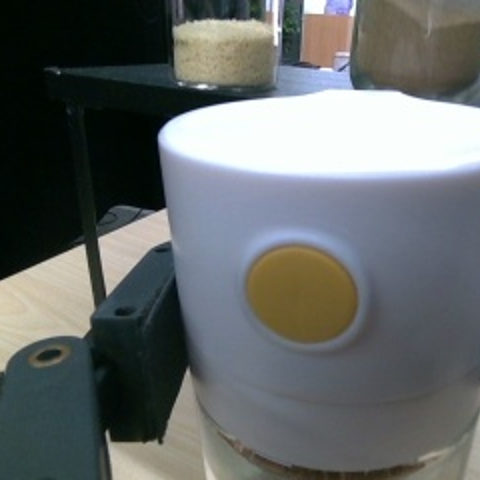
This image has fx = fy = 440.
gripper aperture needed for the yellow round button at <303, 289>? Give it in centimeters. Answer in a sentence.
Width-wise, the yellow round button at <303, 289> comes in at 1.5 centimeters.
